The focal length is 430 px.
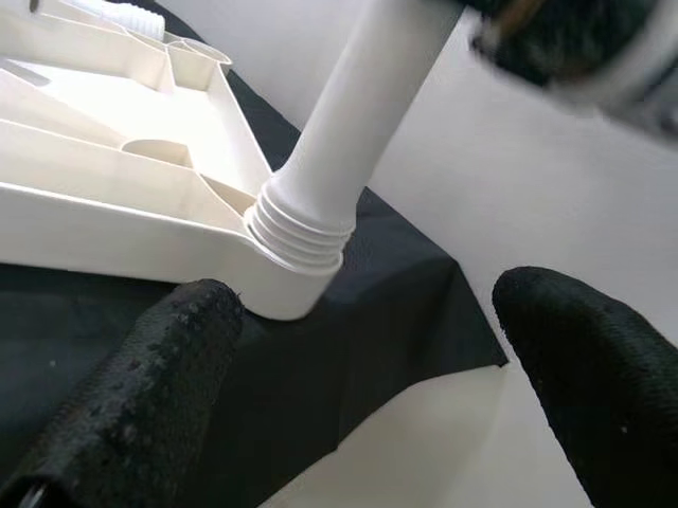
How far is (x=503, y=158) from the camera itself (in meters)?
0.416

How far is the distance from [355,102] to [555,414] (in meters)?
0.186

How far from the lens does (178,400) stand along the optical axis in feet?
0.221

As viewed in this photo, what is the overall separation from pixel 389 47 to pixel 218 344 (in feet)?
0.595

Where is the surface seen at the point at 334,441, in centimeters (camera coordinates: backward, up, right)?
(-34.9, -15.3, -0.7)

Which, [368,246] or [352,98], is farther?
[368,246]

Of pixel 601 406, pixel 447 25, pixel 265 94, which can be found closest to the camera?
pixel 601 406

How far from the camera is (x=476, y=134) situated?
43.0 cm

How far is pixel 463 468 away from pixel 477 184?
0.986ft

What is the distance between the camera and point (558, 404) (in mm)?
80

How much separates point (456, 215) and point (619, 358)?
0.397 meters

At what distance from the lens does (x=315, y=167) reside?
24.3cm

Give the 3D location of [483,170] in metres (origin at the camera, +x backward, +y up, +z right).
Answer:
(-0.429, 0.081, 0.140)

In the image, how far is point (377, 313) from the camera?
1.116ft

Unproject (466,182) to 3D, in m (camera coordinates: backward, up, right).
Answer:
(-0.442, 0.072, 0.126)

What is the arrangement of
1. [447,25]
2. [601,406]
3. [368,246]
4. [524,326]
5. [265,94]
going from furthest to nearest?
[265,94] > [368,246] > [447,25] > [524,326] > [601,406]

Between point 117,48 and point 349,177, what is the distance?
0.315 m

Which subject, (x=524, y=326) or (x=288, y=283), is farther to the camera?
(x=288, y=283)

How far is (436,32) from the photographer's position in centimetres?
21.2

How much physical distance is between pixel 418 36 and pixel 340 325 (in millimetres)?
186

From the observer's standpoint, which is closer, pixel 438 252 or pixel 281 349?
pixel 281 349

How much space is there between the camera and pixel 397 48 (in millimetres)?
213

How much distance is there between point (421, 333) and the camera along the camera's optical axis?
402 millimetres
